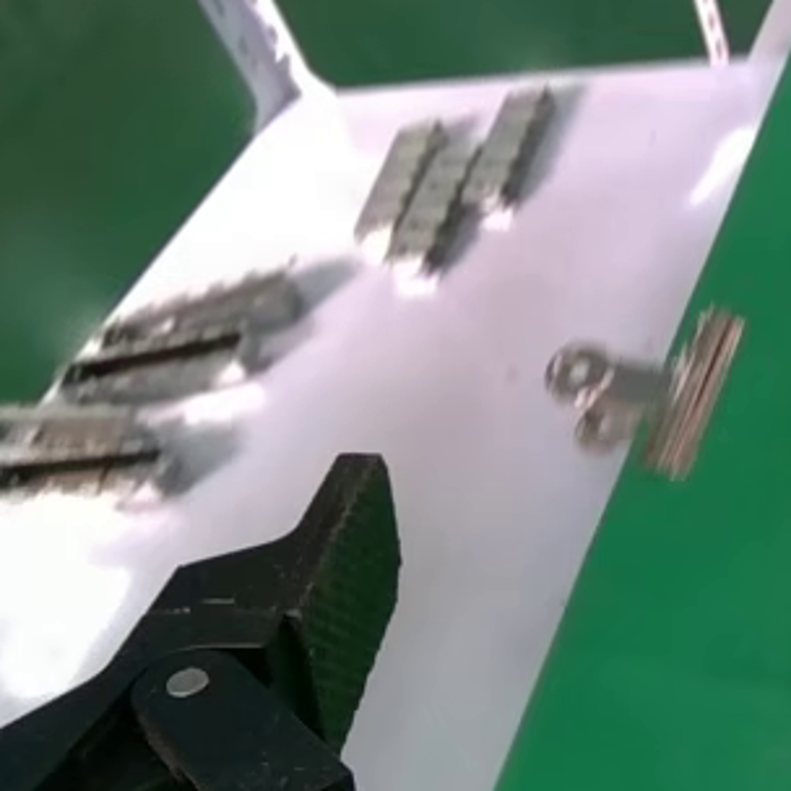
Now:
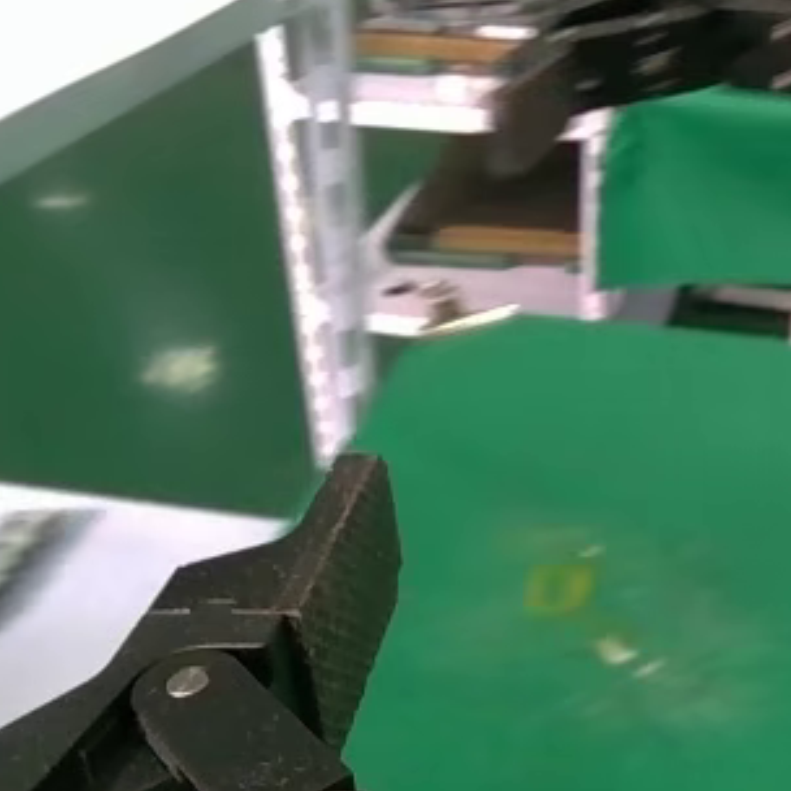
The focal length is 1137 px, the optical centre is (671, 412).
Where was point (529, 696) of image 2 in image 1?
out of view
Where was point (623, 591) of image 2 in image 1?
out of view
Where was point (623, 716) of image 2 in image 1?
out of view
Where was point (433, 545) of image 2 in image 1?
out of view
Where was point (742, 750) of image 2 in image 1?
out of view
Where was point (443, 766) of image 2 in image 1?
out of view
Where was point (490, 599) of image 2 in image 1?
out of view
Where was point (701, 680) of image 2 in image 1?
out of view
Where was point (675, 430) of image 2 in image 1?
out of view
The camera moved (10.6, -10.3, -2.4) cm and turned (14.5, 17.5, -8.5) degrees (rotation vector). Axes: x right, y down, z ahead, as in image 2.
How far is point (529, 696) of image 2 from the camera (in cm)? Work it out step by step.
Match in image 1: out of view, so can't triangulate
Estimated depth: about 46.3 cm
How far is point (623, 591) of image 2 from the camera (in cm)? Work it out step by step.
Match in image 1: out of view, so can't triangulate
Estimated depth: about 51.4 cm
